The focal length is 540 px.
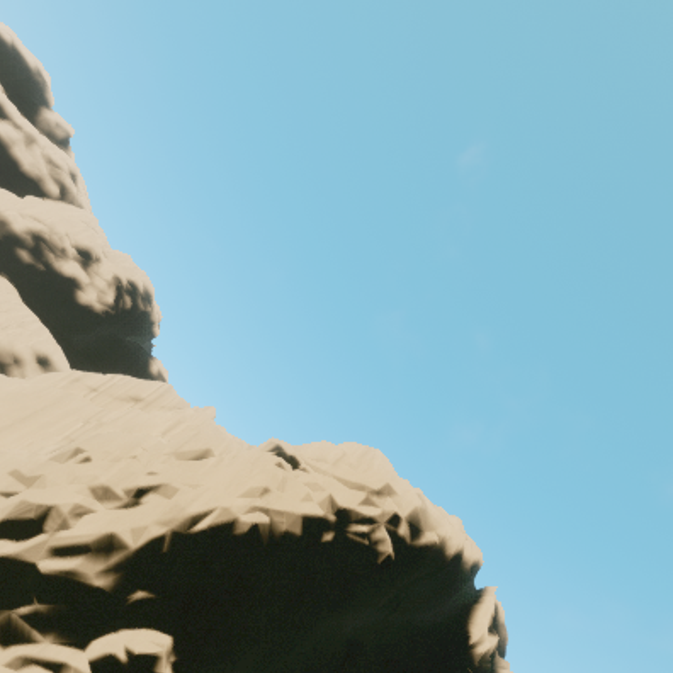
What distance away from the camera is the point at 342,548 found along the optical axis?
18.0 metres

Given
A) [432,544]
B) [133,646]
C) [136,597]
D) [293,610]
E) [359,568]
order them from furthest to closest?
[432,544] → [359,568] → [293,610] → [136,597] → [133,646]

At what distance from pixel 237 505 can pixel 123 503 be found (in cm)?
377

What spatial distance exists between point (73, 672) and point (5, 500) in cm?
634

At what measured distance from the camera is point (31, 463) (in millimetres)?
18110

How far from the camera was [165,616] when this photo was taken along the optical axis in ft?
46.9

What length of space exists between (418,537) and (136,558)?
396 inches

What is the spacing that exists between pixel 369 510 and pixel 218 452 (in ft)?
20.3

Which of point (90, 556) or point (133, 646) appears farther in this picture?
point (90, 556)

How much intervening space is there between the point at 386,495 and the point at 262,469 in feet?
15.9

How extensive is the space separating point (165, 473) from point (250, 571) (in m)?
4.43

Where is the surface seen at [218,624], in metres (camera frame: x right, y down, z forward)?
(-3.43, 8.36, 14.72)

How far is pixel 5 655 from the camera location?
13615 millimetres

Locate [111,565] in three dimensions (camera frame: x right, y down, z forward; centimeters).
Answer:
(-650, 662, 1479)

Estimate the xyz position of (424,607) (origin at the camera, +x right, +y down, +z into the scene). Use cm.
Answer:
(353, 1107, 2097)

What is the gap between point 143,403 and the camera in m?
38.5

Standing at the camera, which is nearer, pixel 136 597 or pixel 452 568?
pixel 136 597

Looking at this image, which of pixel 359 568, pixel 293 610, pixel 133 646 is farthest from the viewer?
pixel 359 568

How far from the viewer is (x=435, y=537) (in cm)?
1981

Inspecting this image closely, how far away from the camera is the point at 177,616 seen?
561 inches

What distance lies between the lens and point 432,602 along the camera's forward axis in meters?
21.0

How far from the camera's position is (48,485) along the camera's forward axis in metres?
17.1

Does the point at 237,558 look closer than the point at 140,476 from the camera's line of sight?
Yes
